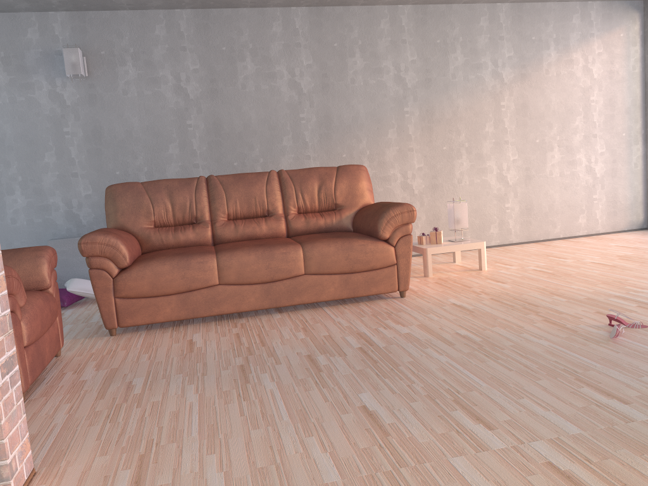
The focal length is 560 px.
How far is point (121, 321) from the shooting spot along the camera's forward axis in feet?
11.4

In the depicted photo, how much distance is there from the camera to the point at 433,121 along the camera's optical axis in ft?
18.5

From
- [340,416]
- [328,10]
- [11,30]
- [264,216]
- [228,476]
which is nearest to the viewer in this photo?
[228,476]

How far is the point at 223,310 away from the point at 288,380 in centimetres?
125

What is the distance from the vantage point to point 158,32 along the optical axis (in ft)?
16.4

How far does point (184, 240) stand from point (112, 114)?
1.68 m

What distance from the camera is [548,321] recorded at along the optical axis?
303cm

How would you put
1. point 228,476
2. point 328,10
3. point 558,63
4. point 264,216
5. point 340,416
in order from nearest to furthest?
1. point 228,476
2. point 340,416
3. point 264,216
4. point 328,10
5. point 558,63

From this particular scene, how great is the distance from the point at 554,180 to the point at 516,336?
3.68 meters

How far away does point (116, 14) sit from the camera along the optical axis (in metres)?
4.91

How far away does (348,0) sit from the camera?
5162mm

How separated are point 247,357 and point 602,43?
5308 millimetres

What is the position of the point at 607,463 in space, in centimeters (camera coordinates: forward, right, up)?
(159, 80, -62)

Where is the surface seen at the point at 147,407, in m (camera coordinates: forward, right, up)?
(2.29, -0.72, -0.67)

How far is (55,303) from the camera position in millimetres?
3002

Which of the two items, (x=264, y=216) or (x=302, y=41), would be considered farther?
(x=302, y=41)

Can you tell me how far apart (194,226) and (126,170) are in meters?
1.32

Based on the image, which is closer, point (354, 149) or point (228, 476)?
point (228, 476)

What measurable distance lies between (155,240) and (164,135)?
1427mm

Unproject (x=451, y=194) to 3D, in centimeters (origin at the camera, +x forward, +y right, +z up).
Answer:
(574, 130, 50)

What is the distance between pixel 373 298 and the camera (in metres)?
3.96

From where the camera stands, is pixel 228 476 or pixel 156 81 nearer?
pixel 228 476

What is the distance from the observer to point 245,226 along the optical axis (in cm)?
418
